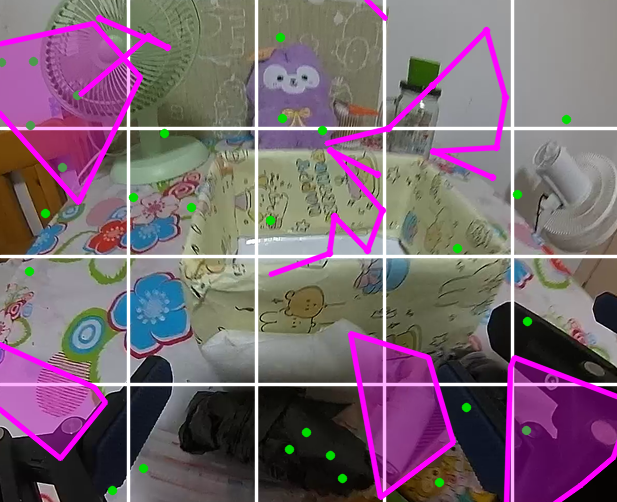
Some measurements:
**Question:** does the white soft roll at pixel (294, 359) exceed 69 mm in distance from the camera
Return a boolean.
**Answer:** true

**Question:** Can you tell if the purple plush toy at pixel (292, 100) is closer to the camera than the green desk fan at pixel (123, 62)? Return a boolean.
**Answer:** false

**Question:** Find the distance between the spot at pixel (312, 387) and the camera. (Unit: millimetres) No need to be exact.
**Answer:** 153 mm

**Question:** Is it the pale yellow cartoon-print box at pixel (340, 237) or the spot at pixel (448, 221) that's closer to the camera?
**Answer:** the spot at pixel (448, 221)

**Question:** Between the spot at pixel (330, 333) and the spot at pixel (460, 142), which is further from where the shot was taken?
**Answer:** the spot at pixel (460, 142)

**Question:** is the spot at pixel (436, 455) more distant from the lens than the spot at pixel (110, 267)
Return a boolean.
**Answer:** false

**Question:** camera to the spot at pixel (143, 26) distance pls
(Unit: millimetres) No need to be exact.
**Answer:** 267 mm

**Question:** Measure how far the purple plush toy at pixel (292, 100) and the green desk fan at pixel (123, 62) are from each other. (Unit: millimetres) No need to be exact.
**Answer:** 261 mm

